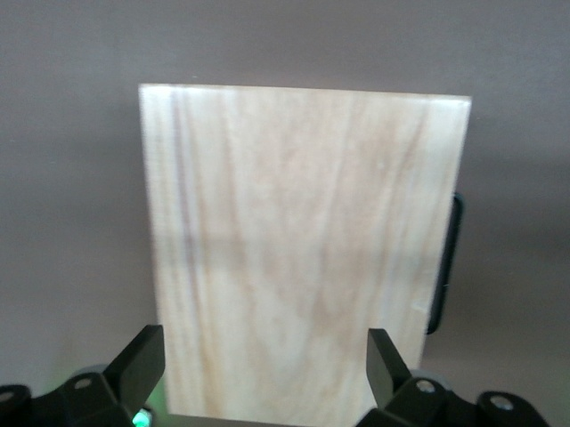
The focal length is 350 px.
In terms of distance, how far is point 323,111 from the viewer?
269 mm

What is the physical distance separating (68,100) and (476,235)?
24.61 inches

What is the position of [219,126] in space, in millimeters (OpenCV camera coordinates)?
(-55, -73, 278)

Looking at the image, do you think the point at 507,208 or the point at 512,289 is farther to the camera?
the point at 512,289

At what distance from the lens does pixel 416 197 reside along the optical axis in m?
0.286

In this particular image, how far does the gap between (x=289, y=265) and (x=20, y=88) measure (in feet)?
1.572

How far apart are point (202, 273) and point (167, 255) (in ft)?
0.117

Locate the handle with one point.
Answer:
(445, 268)

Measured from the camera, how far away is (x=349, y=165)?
281mm

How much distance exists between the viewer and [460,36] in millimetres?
432

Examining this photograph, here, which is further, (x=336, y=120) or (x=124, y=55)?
(x=124, y=55)

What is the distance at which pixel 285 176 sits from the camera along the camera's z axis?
0.287m

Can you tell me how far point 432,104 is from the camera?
0.864 ft

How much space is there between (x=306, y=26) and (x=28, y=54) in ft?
1.261

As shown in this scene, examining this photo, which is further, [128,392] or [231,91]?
[231,91]

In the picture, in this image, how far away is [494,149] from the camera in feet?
1.546

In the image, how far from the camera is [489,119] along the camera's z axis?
0.460 meters

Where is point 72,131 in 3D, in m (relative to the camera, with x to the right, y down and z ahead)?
(-0.316, -0.127, 0.503)
